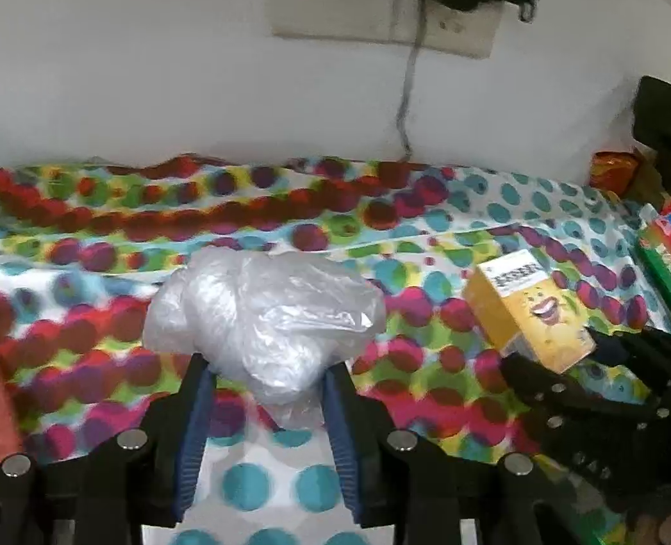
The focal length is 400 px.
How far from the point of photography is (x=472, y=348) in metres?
0.232

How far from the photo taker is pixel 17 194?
24.0cm

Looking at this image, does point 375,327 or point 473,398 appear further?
point 473,398

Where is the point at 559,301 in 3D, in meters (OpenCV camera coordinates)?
(0.147, 0.019, 0.226)

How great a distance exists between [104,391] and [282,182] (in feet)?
0.641

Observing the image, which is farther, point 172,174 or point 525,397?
point 172,174

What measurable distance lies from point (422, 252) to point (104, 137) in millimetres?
263

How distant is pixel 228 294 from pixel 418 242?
0.193m

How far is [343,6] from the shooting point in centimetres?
22.0

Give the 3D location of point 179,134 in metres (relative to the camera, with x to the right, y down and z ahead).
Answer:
(-0.120, -0.109, 0.278)

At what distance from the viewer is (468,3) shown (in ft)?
0.612

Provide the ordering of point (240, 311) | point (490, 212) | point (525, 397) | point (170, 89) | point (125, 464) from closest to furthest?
point (125, 464) < point (240, 311) < point (525, 397) < point (170, 89) < point (490, 212)

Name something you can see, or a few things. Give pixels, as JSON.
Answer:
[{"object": "crumpled clear plastic bag", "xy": [267, 317]}]

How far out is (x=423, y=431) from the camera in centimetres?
19.5

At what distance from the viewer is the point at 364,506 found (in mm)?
66

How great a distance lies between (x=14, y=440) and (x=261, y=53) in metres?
0.277

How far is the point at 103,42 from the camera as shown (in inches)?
8.08

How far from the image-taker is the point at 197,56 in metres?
0.234
